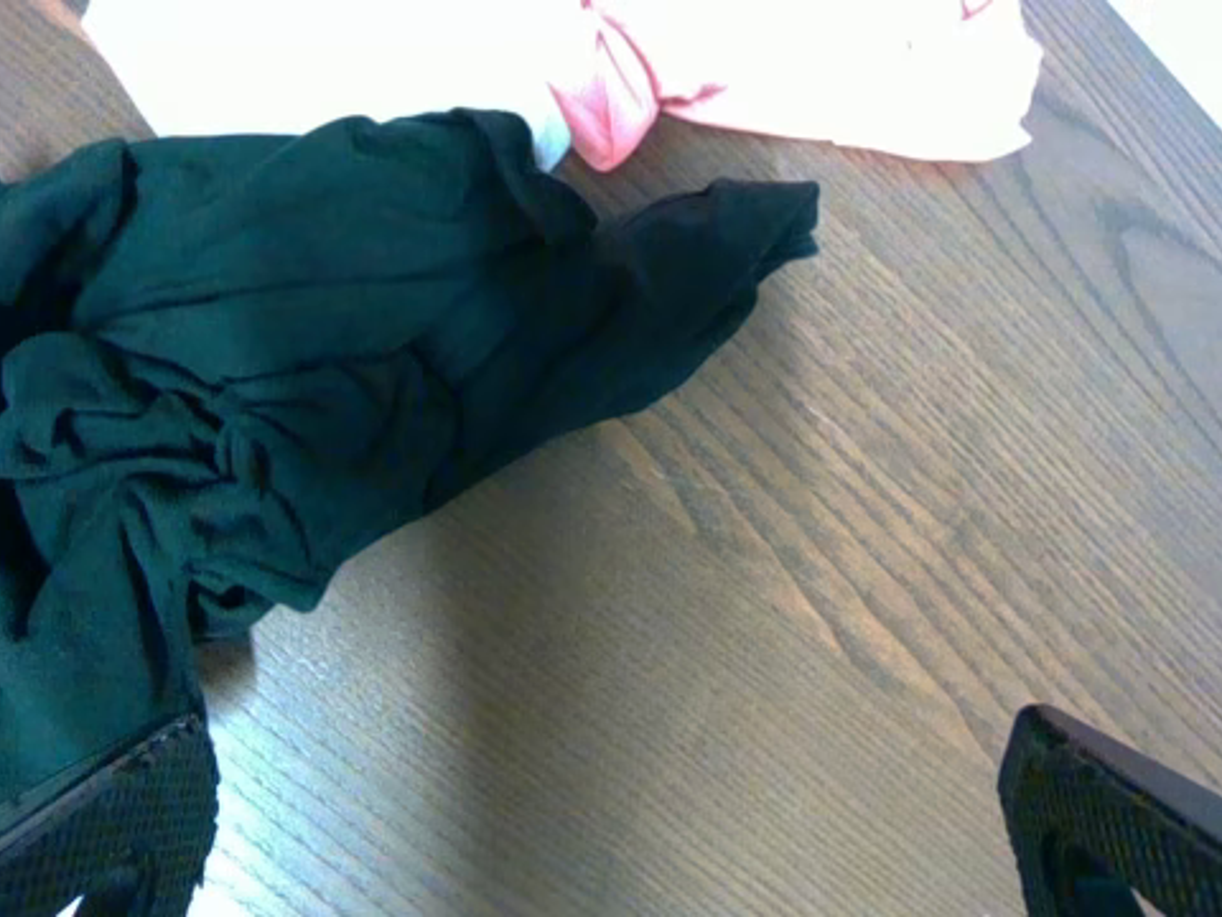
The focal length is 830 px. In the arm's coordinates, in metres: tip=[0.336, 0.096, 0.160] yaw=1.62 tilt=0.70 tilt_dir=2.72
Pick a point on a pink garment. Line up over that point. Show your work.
Pink garment: at (899, 77)
Going straight down, the gripper lands at: (389, 648)
Gap right in the picture ≈ 0.188 m
Gap up in the picture ≈ 0.223 m
Picture right, in the arm's axes = (cos(yaw), sin(yaw)) = (cos(1.62), sin(1.62)) = (-0.049, 0.999)
Picture up, in the arm's axes = (-sin(yaw), cos(yaw)) = (-0.999, -0.049)
Move = gap right × picture right + gap up × picture up = 0.188 × (-0.049, 0.999) + 0.223 × (-0.999, -0.049) = (-0.232, 0.177) m
Goal = tip + move = (0.336, 0.096) + (-0.232, 0.177) = (0.104, 0.273) m
Length of the move = √((-0.232)² + 0.177²) = 0.292 m
Already lined up (within 0.02 m)? 0.292 ≥ 0.02, so no
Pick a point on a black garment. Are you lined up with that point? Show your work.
Black garment: at (204, 347)
Going straight down, the gripper lands at: (389, 648)
Gap right in the picture ≈ -0.053 m
Gap up in the picture ≈ 0.074 m
Picture right, in the arm's axes = (cos(yaw), sin(yaw)) = (cos(1.62), sin(1.62)) = (-0.049, 0.999)
Picture up, in the arm's axes = (-sin(yaw), cos(yaw)) = (-0.999, -0.049)
Move = gap right × picture right + gap up × picture up = -0.053 × (-0.049, 0.999) + 0.074 × (-0.999, -0.049) = (-0.071, -0.057) m
Goal = tip + move = (0.336, 0.096) + (-0.071, -0.057) = (0.265, 0.039) m
Length of the move = √((-0.071)² + (-0.057)²) = 0.091 m
Lined up (within 0.02 m)? 0.091 ≥ 0.02, so no
